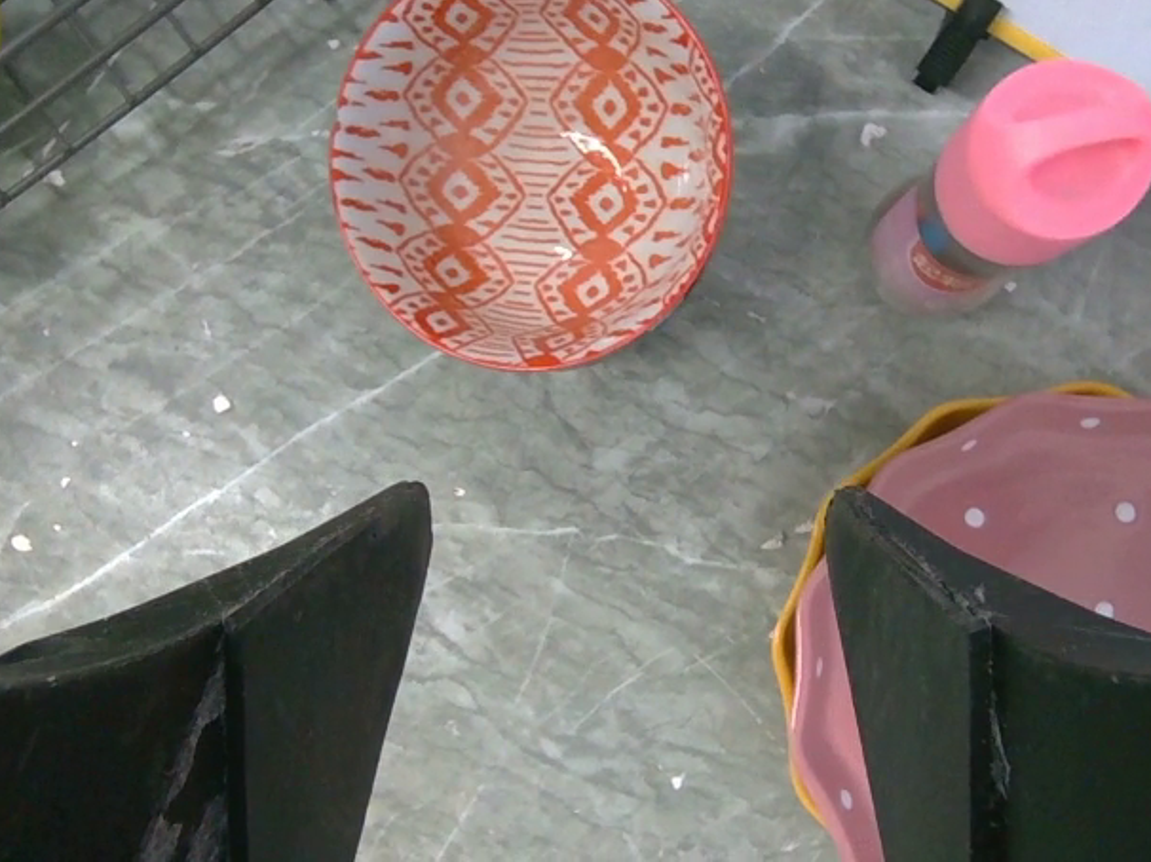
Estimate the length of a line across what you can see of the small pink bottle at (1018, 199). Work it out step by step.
True size ~ 3.8 cm
Edge pixels: (954, 135), (1068, 250)
Size in pixels = sqrt((1068 - 954)**2 + (250 - 135)**2) = 162 px
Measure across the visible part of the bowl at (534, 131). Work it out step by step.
True size ~ 11.7 cm
Edge pixels: (331, 160), (730, 160)
Size in pixels = 730 - 331 = 399 px
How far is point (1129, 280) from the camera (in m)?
0.305
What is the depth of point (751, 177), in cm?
31.1
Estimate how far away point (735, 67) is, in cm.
31.2
